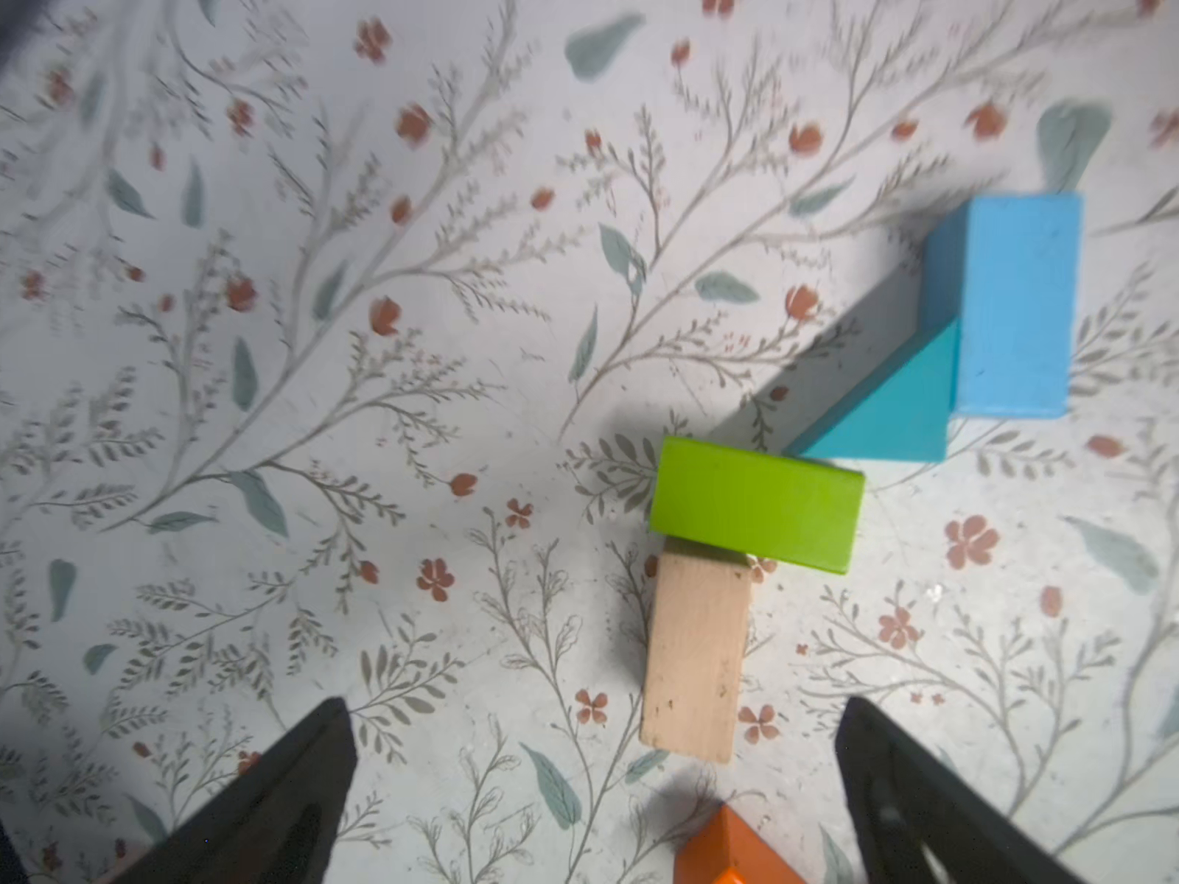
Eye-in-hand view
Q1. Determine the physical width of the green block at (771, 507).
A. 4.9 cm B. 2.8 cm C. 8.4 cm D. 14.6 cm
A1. B.

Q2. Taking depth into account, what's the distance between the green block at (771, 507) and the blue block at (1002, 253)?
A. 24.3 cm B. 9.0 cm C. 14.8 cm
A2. B.

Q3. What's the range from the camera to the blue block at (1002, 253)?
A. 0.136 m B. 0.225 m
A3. A.

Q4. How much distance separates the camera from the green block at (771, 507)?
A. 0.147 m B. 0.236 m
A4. A.

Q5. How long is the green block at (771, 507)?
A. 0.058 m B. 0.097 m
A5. A.

